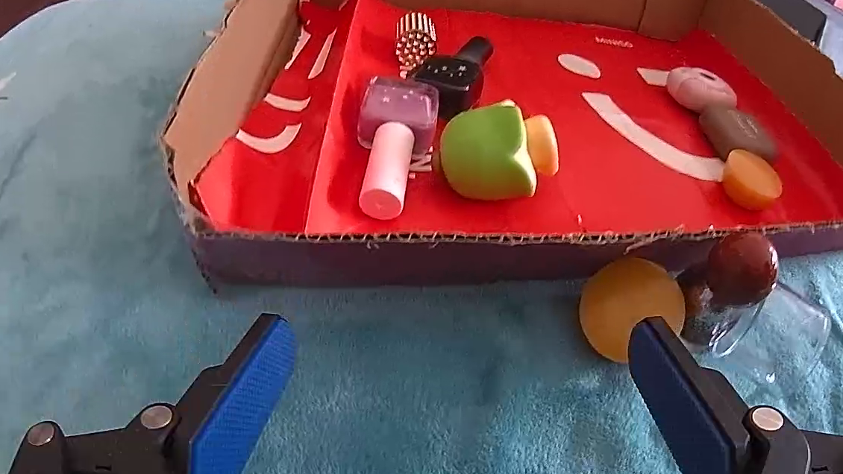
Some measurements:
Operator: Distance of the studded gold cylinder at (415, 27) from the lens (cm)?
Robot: 25.8 centimetres
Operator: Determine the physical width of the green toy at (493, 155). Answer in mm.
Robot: 49 millimetres
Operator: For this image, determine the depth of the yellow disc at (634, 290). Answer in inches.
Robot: 5.7 inches
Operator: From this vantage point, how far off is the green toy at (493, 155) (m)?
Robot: 0.173 metres
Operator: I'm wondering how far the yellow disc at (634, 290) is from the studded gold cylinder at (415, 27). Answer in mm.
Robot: 192 millimetres
